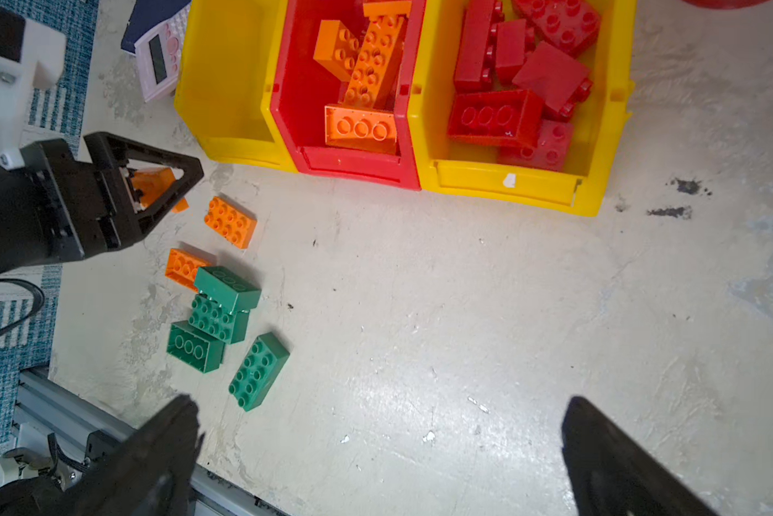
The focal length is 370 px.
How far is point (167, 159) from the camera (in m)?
0.265
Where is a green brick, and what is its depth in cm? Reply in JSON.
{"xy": [266, 357], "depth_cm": 35.2}
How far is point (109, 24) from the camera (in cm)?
57.0
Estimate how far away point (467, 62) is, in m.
0.275
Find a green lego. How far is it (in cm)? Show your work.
Position in the image: (218, 283)
Opposite edges: (196, 272), (254, 307)
Apparent size = √((254 - 196)² + (307 - 272)²) = 68 px
Physical size ≈ 7.0 cm
Distance from the camera = focal length · physical size / apparent size = 370 · 7.0 / 68 = 38.1 cm
